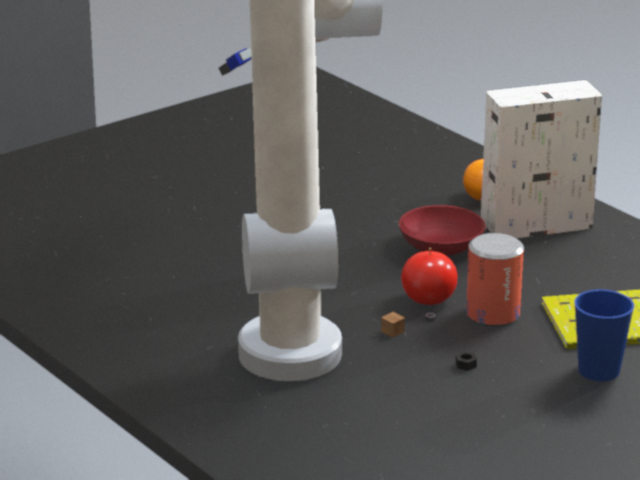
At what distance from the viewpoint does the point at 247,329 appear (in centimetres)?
260.1

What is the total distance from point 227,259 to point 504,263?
44.5 centimetres

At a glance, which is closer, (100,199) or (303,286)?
(303,286)

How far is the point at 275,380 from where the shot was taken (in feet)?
8.360

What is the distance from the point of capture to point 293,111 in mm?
2447

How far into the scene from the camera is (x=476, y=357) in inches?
101.50

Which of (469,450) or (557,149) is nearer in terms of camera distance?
(469,450)

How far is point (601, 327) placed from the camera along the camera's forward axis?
250.4 cm

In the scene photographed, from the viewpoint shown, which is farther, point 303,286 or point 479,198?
point 479,198

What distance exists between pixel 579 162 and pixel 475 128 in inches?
105.82

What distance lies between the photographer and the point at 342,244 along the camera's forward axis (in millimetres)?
2903

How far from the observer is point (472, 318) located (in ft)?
8.822

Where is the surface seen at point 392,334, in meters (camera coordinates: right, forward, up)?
(0.098, 2.651, -0.128)

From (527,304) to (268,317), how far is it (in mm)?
407

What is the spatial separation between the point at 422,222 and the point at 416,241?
95 mm

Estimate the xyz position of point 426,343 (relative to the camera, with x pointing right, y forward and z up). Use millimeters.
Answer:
(144, 2639, -140)

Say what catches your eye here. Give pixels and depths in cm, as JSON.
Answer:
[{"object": "box", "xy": [540, 159], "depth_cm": 287.3}, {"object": "nut", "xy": [466, 361], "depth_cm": 256.9}]

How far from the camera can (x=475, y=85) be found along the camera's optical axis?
5863 mm
